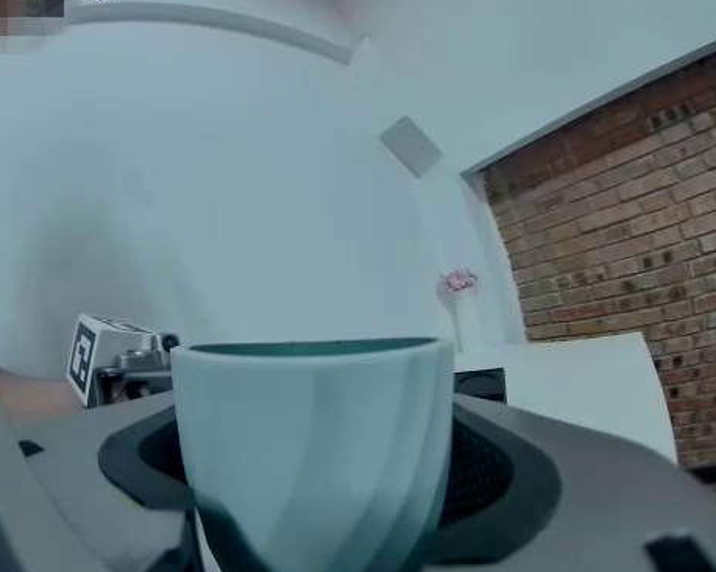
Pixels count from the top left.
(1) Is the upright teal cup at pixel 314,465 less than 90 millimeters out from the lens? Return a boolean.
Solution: true
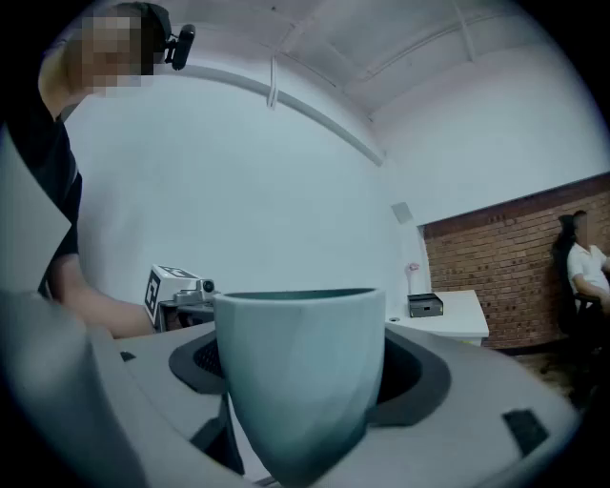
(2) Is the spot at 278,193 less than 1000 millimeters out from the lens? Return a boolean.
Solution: true
